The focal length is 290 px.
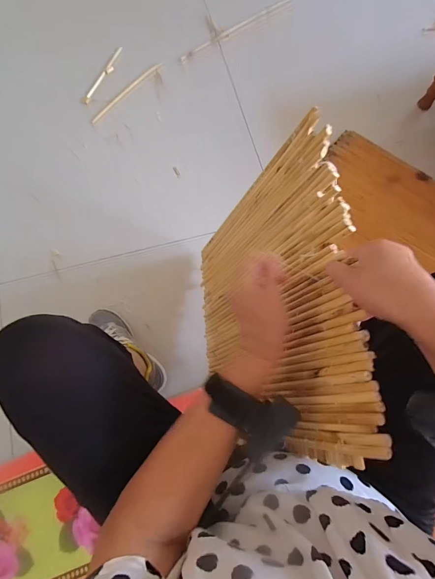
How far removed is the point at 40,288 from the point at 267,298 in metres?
0.72

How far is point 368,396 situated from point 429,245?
2.625 ft

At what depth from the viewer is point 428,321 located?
242mm

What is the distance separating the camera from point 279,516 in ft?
0.94

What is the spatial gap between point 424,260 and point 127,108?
1.03m

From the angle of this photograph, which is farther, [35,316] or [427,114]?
[427,114]

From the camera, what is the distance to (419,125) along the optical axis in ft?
3.32

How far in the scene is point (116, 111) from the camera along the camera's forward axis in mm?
932

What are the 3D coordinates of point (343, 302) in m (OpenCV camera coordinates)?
(0.138, 0.014, 0.324)

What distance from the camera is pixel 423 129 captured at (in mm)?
1012

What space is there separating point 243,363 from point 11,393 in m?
0.25

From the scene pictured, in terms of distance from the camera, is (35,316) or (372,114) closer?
(35,316)

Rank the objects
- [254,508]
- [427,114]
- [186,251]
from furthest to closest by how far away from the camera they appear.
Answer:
1. [427,114]
2. [186,251]
3. [254,508]

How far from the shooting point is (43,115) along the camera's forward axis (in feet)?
3.10

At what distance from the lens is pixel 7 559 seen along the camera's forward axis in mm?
666

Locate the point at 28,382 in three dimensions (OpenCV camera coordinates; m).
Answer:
(-0.202, 0.099, 0.314)

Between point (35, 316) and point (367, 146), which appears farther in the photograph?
point (367, 146)

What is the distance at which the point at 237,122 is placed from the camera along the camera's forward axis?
951 millimetres

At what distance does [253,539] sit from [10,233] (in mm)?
940

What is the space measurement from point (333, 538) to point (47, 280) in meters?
0.84

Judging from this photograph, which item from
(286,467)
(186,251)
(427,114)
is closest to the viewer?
(286,467)

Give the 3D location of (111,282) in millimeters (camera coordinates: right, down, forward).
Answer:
(-299, -19, 836)

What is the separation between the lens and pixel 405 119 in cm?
101.3
